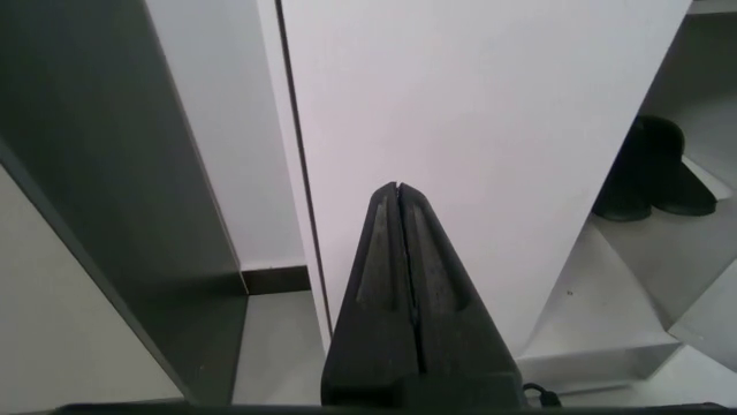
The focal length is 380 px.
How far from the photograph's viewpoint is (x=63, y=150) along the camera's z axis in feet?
1.022

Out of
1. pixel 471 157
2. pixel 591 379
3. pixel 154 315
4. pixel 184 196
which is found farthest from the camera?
pixel 591 379

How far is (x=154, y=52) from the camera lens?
0.471 meters

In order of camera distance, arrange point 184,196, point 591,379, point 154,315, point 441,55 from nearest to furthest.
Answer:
point 441,55 → point 154,315 → point 184,196 → point 591,379

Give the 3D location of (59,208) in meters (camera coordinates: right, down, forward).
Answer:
(-0.253, -0.004, 0.303)

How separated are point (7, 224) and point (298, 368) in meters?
0.519

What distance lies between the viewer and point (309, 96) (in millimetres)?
276

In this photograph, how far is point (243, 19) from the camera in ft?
1.571

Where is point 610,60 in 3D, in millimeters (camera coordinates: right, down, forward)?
(183, -115, 282)

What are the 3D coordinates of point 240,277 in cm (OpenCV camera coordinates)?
(-26.5, 13.2, 77.1)

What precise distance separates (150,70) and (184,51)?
0.197ft

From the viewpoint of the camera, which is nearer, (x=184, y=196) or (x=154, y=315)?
(x=154, y=315)

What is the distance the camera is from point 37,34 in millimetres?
291

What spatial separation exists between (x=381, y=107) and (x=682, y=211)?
402 millimetres

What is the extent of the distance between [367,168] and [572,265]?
52.0 centimetres

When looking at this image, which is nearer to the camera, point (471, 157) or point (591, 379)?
point (471, 157)

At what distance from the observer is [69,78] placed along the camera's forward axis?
32.2 centimetres

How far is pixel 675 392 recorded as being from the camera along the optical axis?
2.193 feet

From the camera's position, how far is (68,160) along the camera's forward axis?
31.5 centimetres

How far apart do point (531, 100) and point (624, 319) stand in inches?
19.12

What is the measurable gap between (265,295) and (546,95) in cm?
69.9

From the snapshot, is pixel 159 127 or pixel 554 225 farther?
pixel 159 127

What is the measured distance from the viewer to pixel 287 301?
81.2 cm
